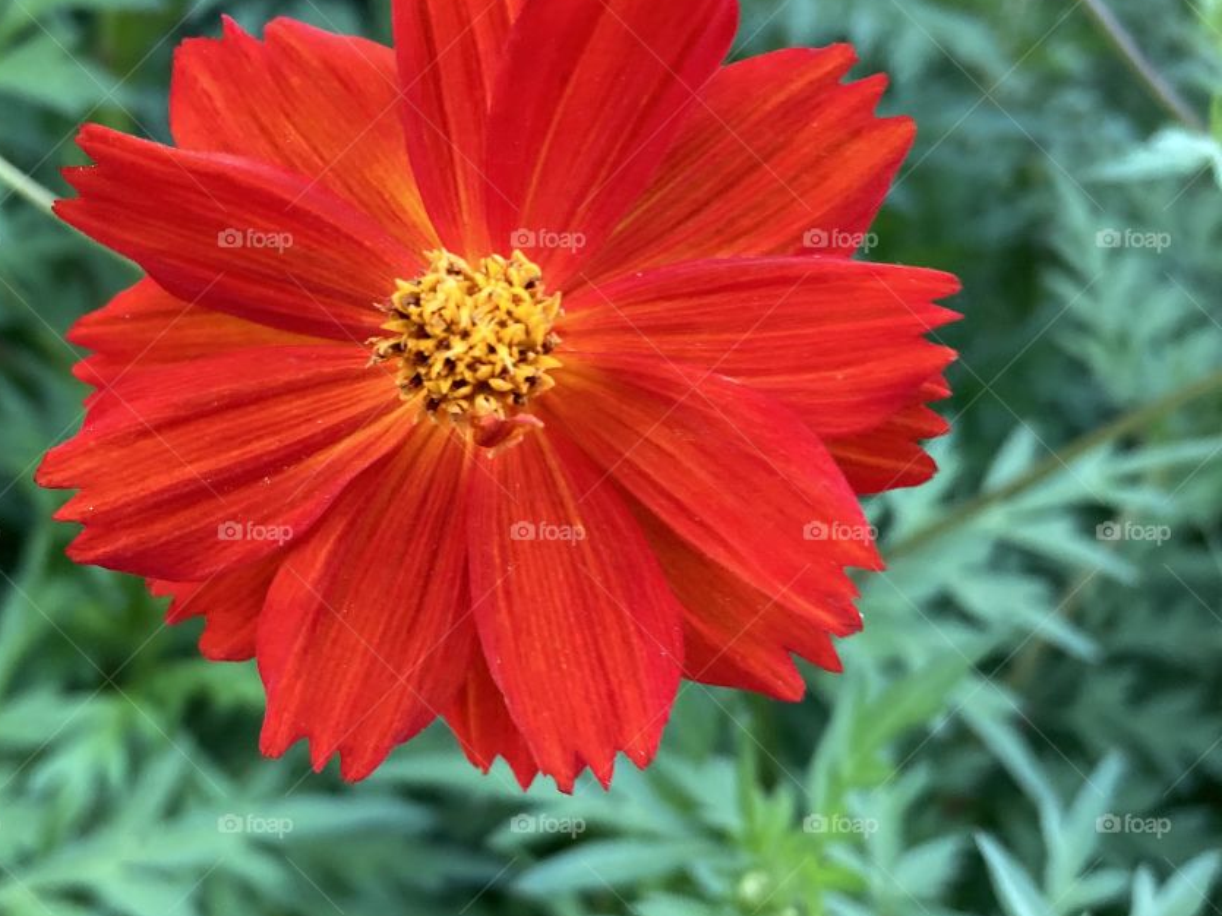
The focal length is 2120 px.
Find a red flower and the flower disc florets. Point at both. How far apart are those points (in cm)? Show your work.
Red flower: at (504, 346), depth ≈ 14.5 cm
Flower disc florets: at (471, 337), depth ≈ 14.5 cm
Gap across the image ≈ 0.2 cm
Depth gap = 14.5 − 14.5 = 0.0 cm
Distance = √(gap across the image² + depth gap²) = √(0.2² + 0.0²) = 0.2 cm
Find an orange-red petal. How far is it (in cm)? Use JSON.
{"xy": [457, 35], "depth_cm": 13.7}
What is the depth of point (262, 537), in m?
0.14
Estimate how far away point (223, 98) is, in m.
0.14
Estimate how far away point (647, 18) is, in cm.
13.1
